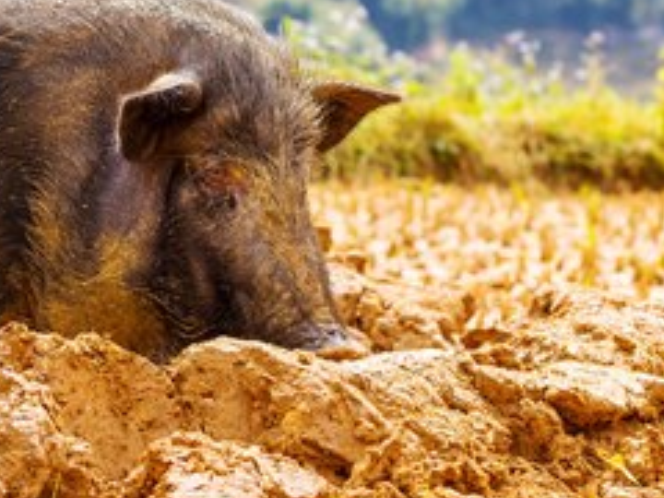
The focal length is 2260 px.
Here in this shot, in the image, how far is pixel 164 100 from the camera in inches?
200

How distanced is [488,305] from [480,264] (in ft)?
4.76

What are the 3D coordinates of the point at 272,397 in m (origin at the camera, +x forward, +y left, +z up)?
(4.63, 0.12, -0.30)

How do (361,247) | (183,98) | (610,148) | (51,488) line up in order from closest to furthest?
1. (51,488)
2. (183,98)
3. (361,247)
4. (610,148)

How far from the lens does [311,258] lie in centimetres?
539

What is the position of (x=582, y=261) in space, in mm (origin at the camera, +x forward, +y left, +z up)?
(8854, -975, -48)

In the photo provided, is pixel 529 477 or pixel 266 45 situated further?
pixel 266 45

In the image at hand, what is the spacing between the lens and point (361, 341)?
5.53 meters

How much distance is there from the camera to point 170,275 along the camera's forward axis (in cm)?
523

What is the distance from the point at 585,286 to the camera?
810cm

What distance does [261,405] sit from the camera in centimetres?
464

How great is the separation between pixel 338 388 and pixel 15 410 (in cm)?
68

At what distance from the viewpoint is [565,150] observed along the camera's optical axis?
13.3m

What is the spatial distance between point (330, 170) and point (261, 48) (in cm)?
752

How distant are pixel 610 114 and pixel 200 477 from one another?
9735 millimetres

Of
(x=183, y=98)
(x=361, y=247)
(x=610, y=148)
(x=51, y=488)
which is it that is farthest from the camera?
(x=610, y=148)

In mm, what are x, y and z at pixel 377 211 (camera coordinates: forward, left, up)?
(10711, -216, 177)

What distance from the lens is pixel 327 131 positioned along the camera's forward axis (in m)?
5.99

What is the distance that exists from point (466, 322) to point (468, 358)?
1.57 m

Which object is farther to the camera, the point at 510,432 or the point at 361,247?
the point at 361,247

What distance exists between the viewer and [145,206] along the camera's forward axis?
5.17 m

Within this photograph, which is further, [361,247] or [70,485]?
[361,247]

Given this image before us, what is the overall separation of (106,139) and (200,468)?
3.61 feet
